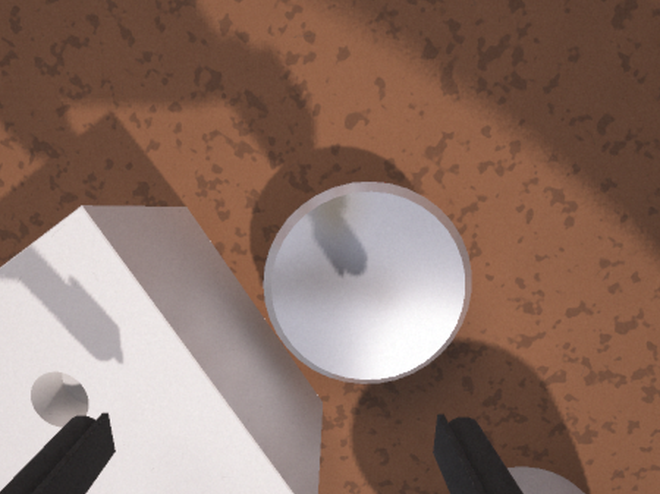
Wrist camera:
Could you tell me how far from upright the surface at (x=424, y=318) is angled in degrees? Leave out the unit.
90
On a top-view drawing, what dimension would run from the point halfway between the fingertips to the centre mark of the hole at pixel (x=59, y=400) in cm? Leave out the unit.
7
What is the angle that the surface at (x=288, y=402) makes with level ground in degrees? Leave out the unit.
90
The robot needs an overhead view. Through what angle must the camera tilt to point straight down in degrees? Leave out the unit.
6
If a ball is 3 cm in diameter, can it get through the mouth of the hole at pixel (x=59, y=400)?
no
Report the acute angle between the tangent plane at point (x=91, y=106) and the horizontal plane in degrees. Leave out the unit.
0
